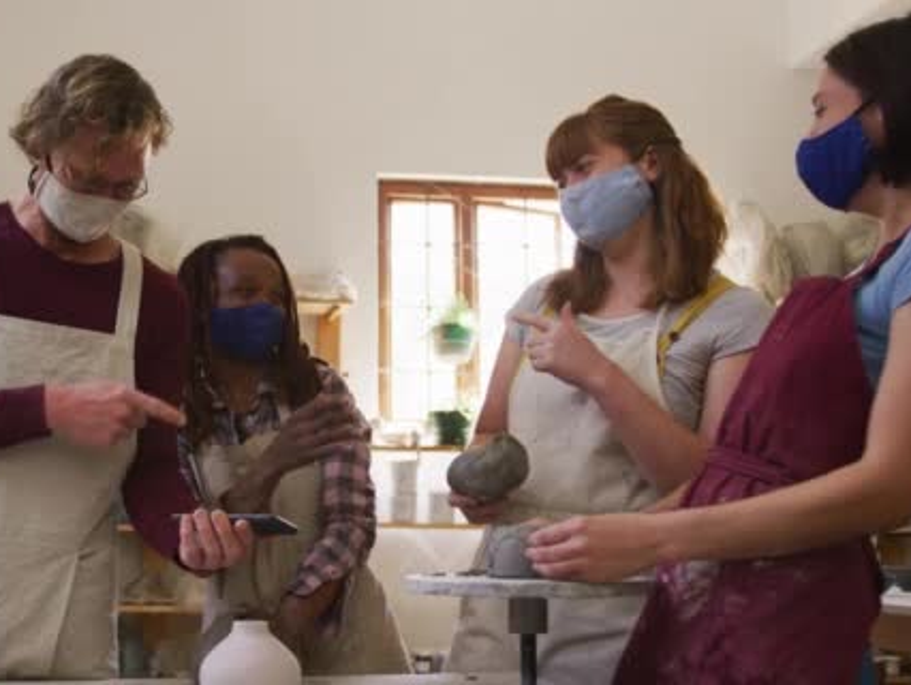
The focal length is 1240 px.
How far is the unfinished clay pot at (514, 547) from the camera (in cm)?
139.8
